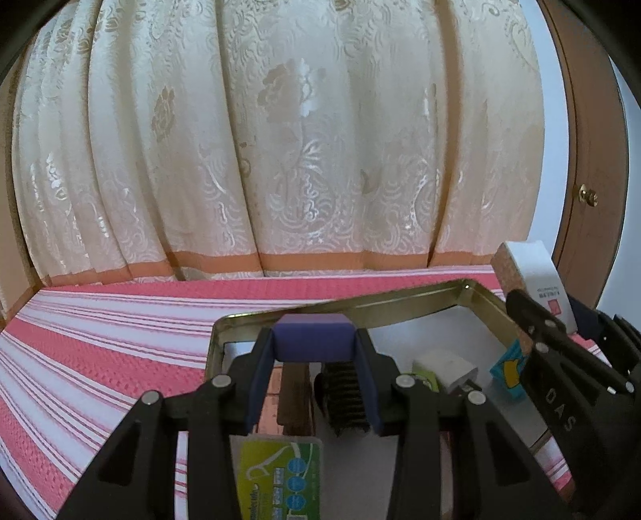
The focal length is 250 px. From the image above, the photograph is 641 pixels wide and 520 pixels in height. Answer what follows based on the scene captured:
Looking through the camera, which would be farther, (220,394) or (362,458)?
(362,458)

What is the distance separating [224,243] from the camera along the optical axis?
335 mm

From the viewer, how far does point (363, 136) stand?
0.280 m

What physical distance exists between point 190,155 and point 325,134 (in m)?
0.175

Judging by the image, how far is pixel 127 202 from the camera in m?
0.271

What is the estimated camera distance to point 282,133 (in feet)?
0.875

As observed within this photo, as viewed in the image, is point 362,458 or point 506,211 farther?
point 506,211

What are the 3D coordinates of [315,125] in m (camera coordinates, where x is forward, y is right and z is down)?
(0.258, 0.003, -0.179)

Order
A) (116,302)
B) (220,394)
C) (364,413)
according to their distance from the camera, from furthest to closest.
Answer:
(116,302), (364,413), (220,394)

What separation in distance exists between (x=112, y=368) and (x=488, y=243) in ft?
1.950

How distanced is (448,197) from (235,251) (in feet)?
1.060

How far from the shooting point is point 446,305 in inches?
10.34

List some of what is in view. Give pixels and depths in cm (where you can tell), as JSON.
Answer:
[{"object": "small purple block", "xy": [312, 337], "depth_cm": 11.1}, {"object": "pink striped cloth", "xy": [100, 360]}, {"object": "green packet", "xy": [281, 480], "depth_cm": 9.1}, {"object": "dark brush", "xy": [344, 396], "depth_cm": 14.0}, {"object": "cream curtain", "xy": [281, 140], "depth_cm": 27.1}, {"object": "white adapter", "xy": [448, 368], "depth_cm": 15.9}]

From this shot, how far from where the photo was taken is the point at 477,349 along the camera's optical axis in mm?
205

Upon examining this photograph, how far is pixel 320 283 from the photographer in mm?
345

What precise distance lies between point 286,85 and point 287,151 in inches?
3.49

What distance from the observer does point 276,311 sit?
21.3cm

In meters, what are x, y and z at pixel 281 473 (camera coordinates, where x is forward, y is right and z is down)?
(0.094, -0.016, 0.102)
